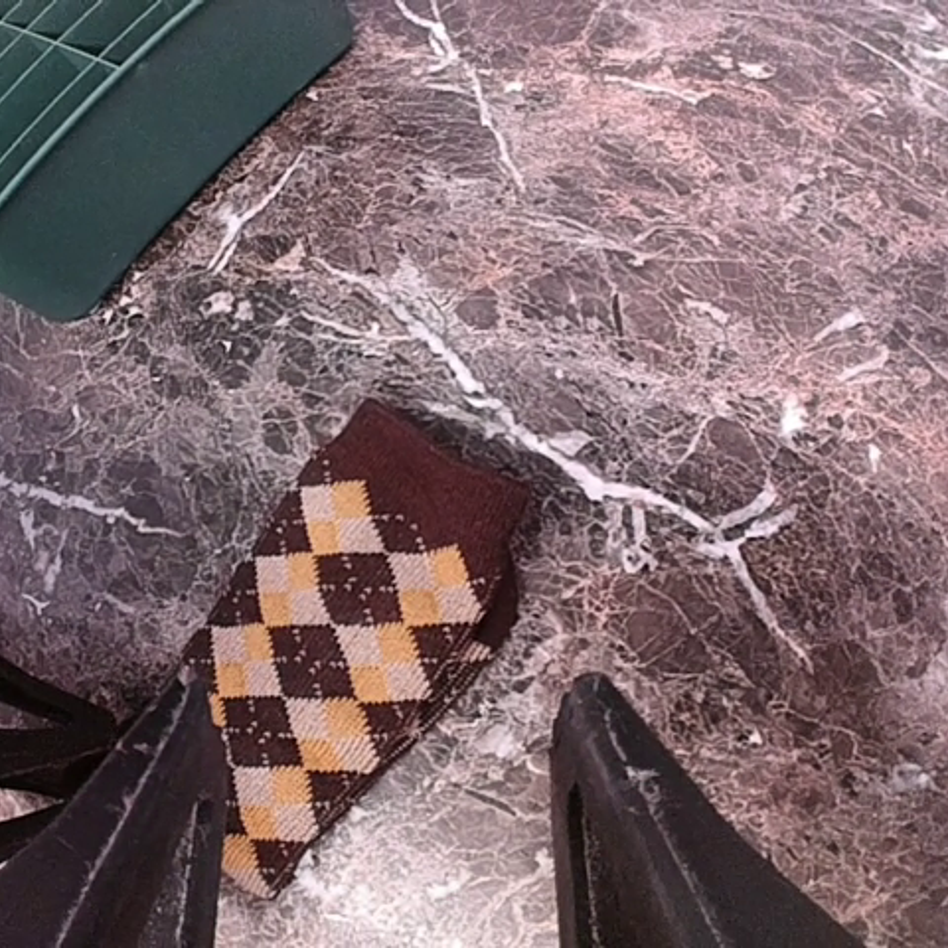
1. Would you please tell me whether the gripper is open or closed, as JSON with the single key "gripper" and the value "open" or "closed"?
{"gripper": "open"}
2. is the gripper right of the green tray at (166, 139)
yes
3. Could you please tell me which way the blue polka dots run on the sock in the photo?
The sock doesn't have blue polka dots; it has a yellow, pale and dark brown argyle diamond pattern.
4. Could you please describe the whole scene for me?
A patterned sock lies on a marbled surface in brownish-purple tones with white veins. Part of a dark green tray or basket shows in the top left corner, and the black fingers of a gripper reach in from the bottom edge.
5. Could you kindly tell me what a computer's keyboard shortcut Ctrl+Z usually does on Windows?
It undoes the last action.
